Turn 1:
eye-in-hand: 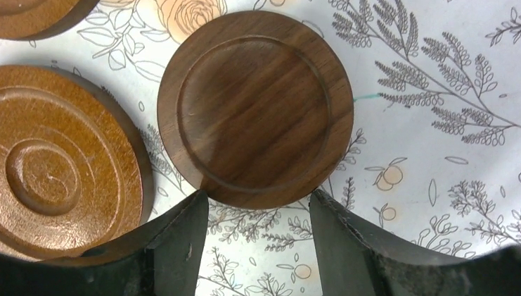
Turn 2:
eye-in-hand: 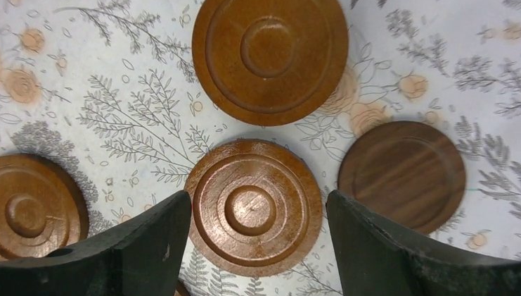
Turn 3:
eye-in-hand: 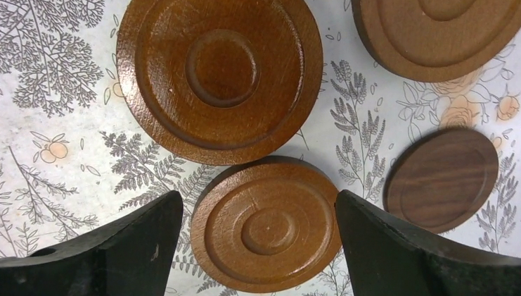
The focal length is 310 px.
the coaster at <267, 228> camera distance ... 8.3 in
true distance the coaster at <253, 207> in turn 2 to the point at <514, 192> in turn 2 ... 7.5 in
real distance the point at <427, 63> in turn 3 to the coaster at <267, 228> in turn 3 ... 5.8 in
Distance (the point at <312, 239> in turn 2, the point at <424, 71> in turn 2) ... 5.7 in
